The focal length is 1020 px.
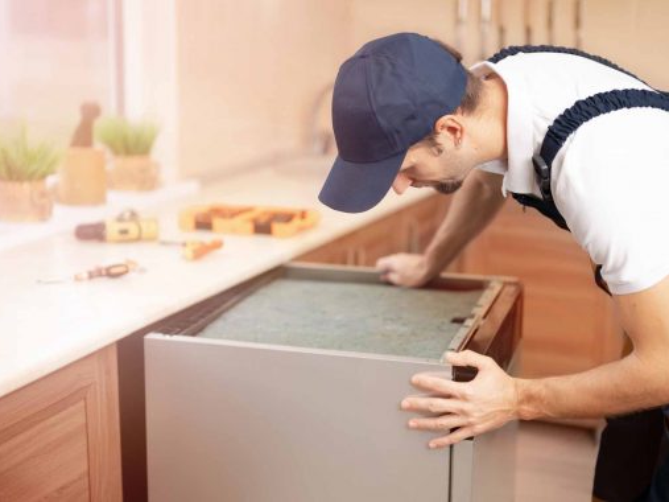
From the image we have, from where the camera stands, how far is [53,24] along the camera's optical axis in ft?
7.89

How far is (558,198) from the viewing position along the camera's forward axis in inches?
50.2

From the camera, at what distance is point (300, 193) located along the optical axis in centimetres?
269

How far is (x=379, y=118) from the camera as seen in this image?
4.24ft

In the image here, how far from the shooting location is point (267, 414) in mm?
1459

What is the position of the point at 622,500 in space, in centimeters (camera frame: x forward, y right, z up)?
(169, 47, -41)

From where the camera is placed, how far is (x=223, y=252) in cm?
196

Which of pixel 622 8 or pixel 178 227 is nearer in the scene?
pixel 178 227

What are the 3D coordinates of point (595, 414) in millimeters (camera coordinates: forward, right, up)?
(1333, 339, -211)

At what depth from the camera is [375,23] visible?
12.6ft

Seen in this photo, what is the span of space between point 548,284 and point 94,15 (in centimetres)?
159

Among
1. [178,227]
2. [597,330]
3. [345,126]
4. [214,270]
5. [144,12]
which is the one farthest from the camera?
[597,330]

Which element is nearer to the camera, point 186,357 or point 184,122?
point 186,357

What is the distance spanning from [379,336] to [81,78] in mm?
1257

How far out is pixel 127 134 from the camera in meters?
2.41

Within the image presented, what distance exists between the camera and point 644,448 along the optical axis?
1.67m

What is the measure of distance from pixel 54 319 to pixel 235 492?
36cm

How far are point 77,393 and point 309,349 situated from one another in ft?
1.07

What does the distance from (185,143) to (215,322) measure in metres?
1.11

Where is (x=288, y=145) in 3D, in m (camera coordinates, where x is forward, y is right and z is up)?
(3.33, -0.15, 0.34)

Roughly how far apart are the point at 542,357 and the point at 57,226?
1.71m

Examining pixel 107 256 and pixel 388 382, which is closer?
pixel 388 382

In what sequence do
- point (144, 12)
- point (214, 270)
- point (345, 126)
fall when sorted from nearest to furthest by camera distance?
point (345, 126) < point (214, 270) < point (144, 12)
